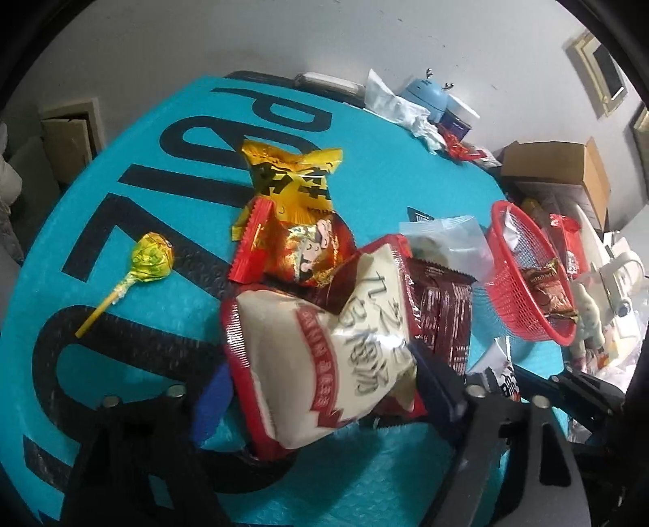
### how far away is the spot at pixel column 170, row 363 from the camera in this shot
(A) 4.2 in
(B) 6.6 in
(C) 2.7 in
A

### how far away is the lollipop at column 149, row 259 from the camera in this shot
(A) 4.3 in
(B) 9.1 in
A

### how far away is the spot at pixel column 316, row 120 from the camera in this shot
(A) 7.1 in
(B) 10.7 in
B

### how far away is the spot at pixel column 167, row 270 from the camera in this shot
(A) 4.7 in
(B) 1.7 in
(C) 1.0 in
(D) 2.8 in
A

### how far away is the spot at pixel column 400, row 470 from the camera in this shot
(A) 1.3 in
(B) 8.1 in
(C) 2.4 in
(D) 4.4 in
D

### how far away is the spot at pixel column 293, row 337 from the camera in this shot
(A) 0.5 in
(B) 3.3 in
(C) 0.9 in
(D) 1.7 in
B

